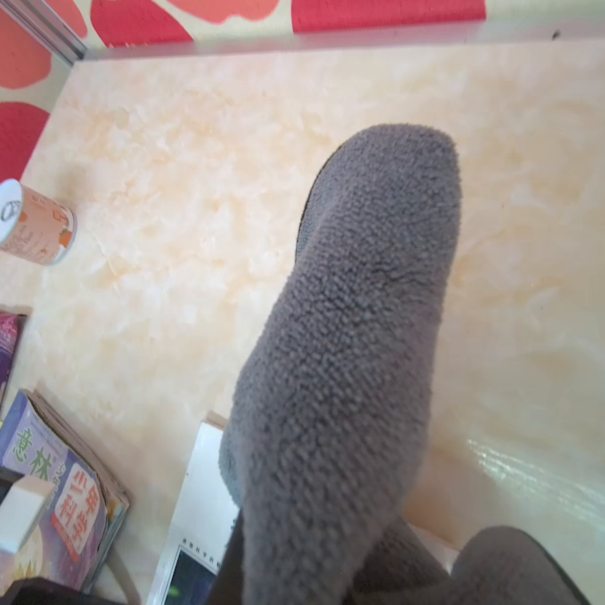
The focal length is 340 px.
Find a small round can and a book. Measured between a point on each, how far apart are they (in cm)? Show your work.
Small round can: pixel (25, 225), depth ~ 36.2 cm
Book: pixel (39, 448), depth ~ 32.3 cm
Gap in the image plane ~ 21.0 cm
Depth gap = 36.2 - 32.3 = 3.9 cm
Distance = sqrt(gap in the image plane**2 + depth gap**2) = sqrt(21.0**2 + 3.9**2) = 21.4 cm
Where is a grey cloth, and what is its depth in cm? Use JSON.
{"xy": [372, 206], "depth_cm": 8.3}
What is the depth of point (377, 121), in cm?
28.4
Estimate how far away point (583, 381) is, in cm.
18.8
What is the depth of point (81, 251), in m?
0.40
